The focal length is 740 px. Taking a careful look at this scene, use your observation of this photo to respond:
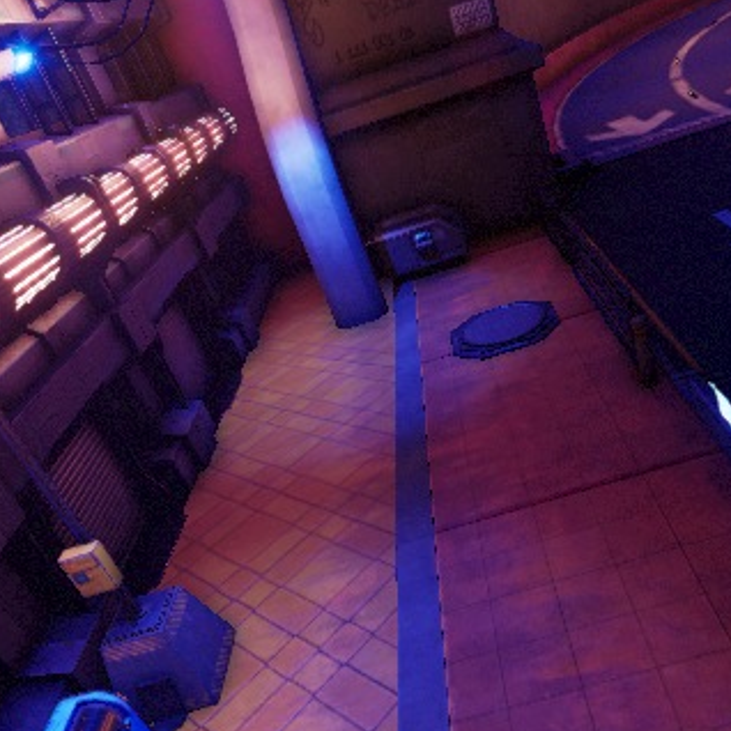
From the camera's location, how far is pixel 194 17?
1963 centimetres

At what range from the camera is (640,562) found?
7.35 metres

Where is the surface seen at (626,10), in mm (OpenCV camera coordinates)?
(16375, -21852, 45337)

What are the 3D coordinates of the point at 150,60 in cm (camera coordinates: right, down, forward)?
(-513, -744, 1950)

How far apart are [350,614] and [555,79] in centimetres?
3687

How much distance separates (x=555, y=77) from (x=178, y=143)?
2903 centimetres

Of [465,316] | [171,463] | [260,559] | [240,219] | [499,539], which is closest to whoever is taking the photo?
[499,539]

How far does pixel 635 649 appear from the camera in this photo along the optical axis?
253 inches

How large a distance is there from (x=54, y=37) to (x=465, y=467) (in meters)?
10.1

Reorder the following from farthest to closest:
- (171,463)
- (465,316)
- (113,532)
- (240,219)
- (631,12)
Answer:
1. (631,12)
2. (240,219)
3. (465,316)
4. (171,463)
5. (113,532)

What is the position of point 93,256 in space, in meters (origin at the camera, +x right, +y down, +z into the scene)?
(-3.85, -1.53, 11.34)

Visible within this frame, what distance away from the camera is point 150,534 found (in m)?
11.5

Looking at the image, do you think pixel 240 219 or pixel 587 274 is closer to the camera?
pixel 587 274

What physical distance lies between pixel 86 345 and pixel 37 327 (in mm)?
661

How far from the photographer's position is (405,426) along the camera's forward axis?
11.7 meters

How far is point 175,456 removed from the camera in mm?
12256

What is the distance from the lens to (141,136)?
15.4 m

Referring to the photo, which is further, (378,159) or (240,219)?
(240,219)

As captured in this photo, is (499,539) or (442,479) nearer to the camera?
(499,539)

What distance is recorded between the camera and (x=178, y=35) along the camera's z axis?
19.8 metres

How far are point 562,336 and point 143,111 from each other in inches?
371

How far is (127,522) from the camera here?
11385mm

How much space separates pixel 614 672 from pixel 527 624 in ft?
3.59
